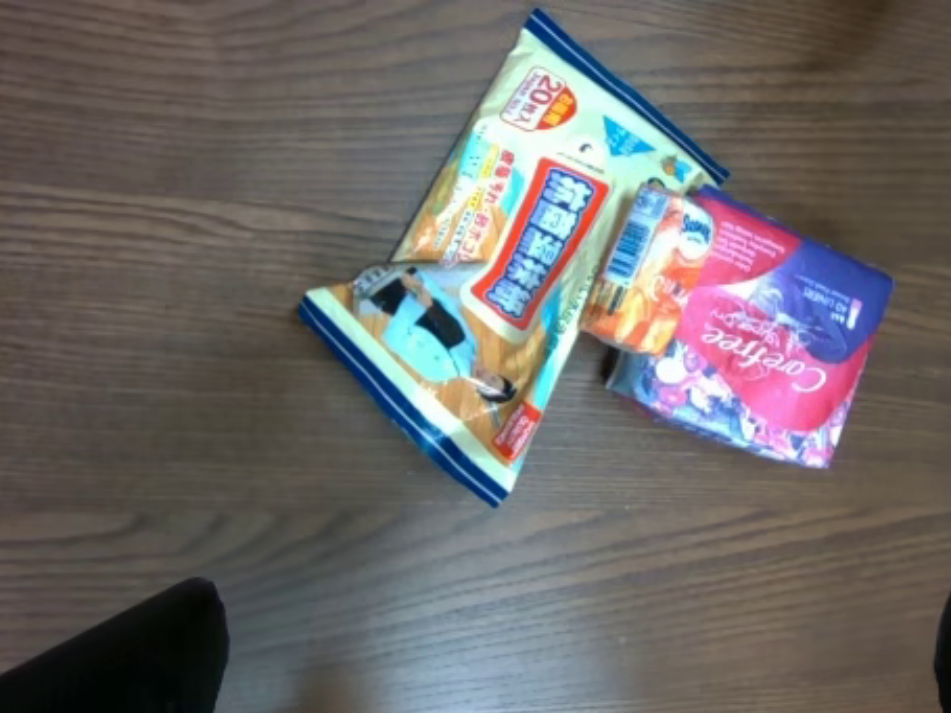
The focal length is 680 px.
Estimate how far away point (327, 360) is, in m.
0.364
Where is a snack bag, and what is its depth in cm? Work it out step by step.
Pixel: (448, 327)
Edge pixels: (390, 414), (642, 101)
Apparent size = √((642 − 390)² + (414 − 101)²) = 402 px
Physical size ≈ 21.4 cm
Distance from the camera = focal length × physical size / apparent size = 680 × 21.4 / 402 = 36.2 cm
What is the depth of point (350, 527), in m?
0.374
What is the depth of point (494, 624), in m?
0.398
